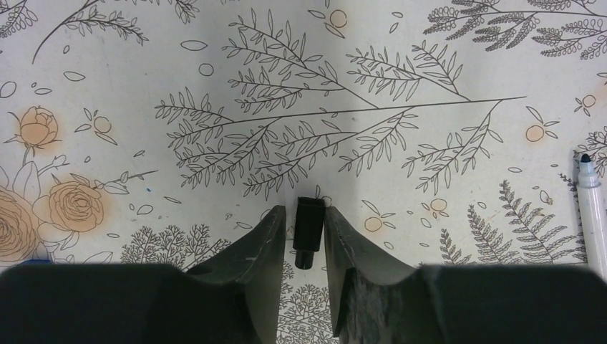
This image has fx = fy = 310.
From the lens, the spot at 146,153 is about 0.145 meters away.
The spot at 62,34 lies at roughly 0.133 meters from the camera.
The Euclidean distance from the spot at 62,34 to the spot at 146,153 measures 0.060 meters.
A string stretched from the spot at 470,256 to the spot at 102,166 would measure 0.189 meters.
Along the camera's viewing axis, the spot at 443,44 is 0.137 meters out.
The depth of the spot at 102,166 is 0.146 meters.
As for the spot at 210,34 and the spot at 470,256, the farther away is the spot at 470,256.
